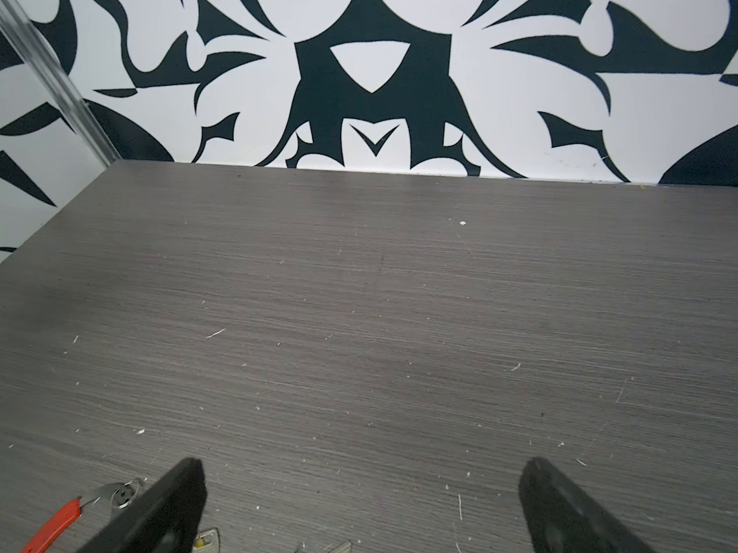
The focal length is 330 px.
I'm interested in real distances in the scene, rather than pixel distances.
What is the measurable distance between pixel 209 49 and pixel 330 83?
20.4 cm

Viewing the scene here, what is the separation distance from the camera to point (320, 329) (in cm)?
39.0

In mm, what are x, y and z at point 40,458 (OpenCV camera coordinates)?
(-334, 174, 325)

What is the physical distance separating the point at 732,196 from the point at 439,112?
1.382 ft

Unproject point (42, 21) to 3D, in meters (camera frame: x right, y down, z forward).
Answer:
(-0.555, -0.408, 0.564)

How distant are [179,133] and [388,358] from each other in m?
0.614

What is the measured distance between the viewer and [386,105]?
53.7cm

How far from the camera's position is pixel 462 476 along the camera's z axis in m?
0.283

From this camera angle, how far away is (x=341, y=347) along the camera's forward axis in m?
0.372

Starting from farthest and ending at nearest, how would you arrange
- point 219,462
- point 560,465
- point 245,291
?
point 245,291 > point 219,462 > point 560,465

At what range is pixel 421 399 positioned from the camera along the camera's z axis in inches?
12.89

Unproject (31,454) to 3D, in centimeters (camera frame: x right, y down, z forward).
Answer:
(-34.6, 17.1, 32.7)

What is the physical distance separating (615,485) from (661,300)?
21.3 cm

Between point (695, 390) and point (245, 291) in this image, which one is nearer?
point (695, 390)

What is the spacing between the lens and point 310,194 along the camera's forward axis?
0.563m

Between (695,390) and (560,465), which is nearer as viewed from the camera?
(560,465)

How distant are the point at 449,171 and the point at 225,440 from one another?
0.506m

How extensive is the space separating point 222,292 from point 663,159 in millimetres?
659

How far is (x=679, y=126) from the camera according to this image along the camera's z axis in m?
0.467

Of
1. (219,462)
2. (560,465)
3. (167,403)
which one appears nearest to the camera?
(560,465)

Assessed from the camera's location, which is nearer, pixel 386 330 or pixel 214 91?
pixel 386 330

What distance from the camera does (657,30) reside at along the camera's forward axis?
1.338 ft

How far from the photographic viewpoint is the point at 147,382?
1.204 feet
